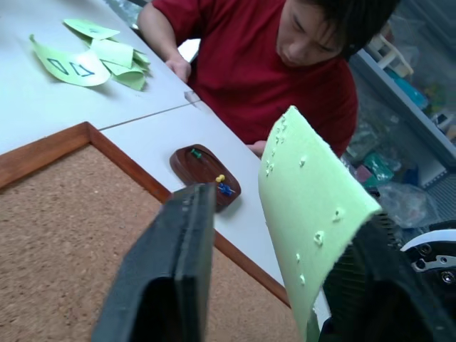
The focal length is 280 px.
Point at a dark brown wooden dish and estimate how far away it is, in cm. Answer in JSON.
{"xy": [204, 177], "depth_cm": 33.6}
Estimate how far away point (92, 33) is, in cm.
40.6
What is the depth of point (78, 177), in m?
0.199
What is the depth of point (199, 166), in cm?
34.6
